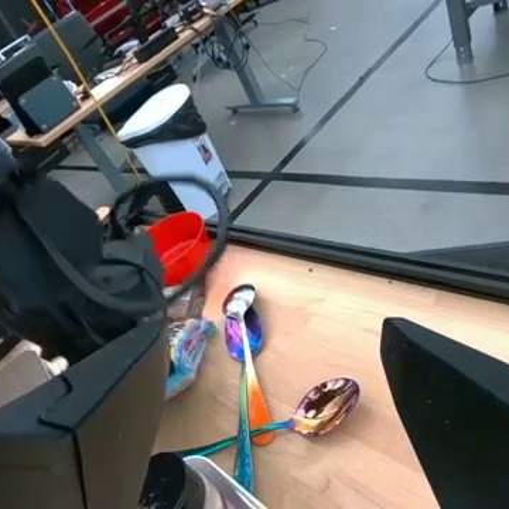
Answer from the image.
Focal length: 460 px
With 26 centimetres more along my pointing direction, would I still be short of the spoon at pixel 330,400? no
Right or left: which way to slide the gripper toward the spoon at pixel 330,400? Measured against the claw, the spoon at pixel 330,400 lies right.
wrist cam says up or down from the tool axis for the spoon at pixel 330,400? Seen from the hand camera, aiming at the spoon at pixel 330,400 calls for a shift down.
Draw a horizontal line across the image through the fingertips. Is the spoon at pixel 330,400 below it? Yes.
